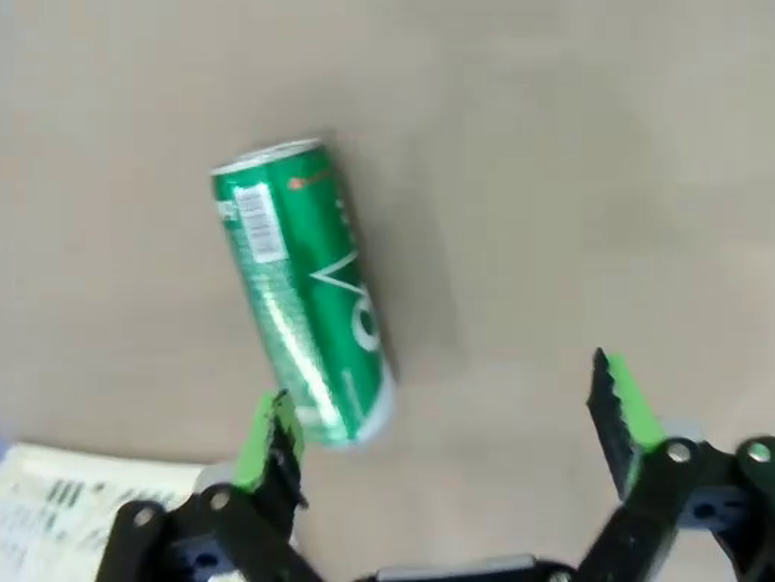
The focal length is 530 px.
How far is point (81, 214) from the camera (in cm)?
26.9
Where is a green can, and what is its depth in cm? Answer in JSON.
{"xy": [279, 203], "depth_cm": 19.5}
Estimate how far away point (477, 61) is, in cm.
23.0
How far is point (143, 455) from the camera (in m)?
0.316
